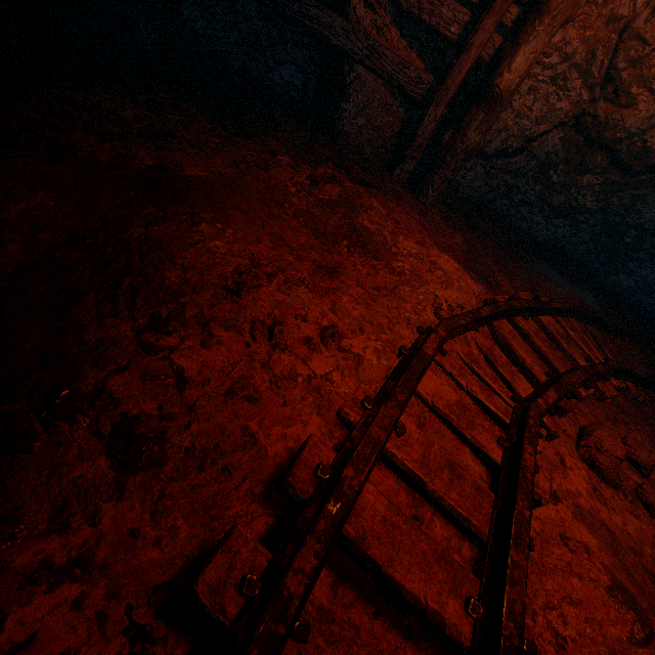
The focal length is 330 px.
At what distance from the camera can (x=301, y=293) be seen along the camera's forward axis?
1757 millimetres

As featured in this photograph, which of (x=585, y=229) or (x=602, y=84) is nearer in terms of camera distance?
(x=602, y=84)

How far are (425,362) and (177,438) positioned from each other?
4.14 feet

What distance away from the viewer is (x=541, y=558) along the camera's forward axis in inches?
61.9

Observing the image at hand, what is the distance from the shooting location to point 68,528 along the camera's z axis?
1.01 m

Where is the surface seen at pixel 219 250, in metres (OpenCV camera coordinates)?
(-0.57, -0.41, 1.72)

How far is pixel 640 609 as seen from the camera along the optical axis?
151 cm

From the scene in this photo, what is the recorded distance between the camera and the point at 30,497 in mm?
1000

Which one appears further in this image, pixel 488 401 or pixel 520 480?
pixel 488 401

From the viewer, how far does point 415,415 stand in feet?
5.63

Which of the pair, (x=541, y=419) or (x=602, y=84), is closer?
(x=541, y=419)

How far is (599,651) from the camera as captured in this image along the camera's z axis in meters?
1.36

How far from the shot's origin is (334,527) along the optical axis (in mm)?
1073

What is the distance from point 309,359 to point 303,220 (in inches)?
50.5

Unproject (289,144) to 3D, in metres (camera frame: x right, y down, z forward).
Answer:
(-0.39, -1.83, 3.29)

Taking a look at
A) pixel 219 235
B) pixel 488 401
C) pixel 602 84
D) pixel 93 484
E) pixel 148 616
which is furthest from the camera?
pixel 602 84

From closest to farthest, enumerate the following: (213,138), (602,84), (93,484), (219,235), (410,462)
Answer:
1. (93,484)
2. (410,462)
3. (219,235)
4. (213,138)
5. (602,84)

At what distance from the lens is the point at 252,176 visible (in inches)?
93.0

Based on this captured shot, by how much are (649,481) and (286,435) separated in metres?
2.71

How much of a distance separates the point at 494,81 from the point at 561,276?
2.77m

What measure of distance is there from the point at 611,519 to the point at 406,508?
1.44 meters

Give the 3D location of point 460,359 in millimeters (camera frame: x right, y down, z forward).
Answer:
(881, 214, 2176)

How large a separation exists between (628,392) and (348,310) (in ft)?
9.63
